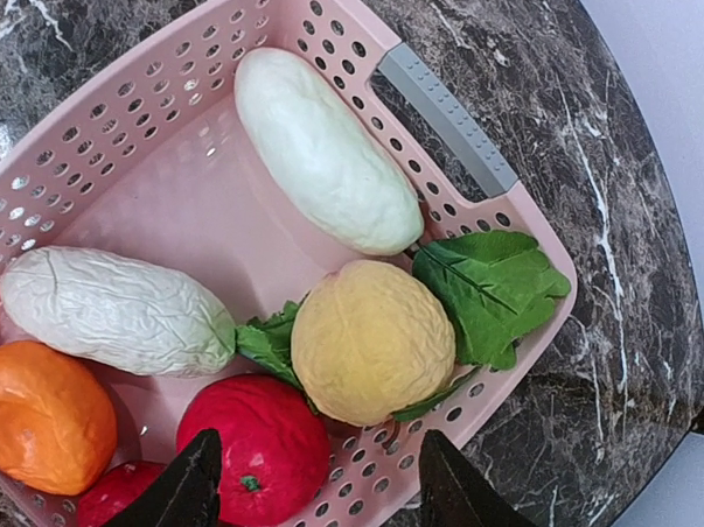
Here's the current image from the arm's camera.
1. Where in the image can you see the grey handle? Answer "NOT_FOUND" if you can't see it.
(447,117)
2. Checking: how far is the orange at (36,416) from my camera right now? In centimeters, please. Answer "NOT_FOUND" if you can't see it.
13.5 centimeters
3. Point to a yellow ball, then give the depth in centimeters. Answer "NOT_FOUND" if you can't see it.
(371,342), 15.0 centimeters
